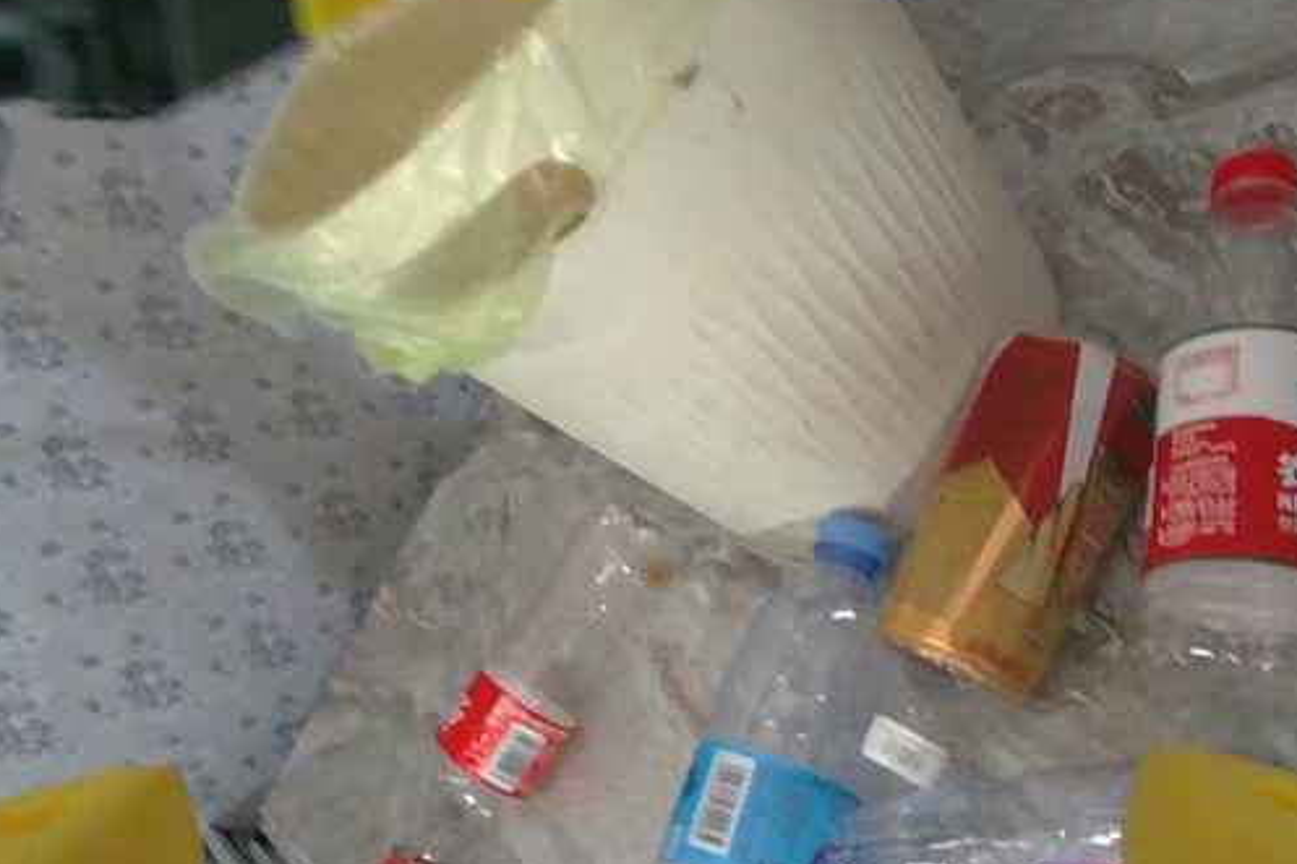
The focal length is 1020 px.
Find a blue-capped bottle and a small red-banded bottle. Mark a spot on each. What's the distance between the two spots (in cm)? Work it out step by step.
Blue-capped bottle: pixel (765, 786), depth ≈ 38.6 cm
Small red-banded bottle: pixel (512, 713), depth ≈ 52.9 cm
Offset in the image plane ≈ 11.6 cm
Depth offset = 52.9 - 38.6 = 14.3 cm
Total distance = √(offset in the image plane² + depth offset²) = √(11.6² + 14.3²) = 18.4 cm
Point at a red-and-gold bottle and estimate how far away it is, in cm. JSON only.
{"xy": [1019, 512], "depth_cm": 38.1}
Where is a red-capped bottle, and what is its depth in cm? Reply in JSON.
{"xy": [1248, 478], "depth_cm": 32.9}
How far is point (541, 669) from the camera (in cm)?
54.0
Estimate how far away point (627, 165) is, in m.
0.316
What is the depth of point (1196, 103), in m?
0.502
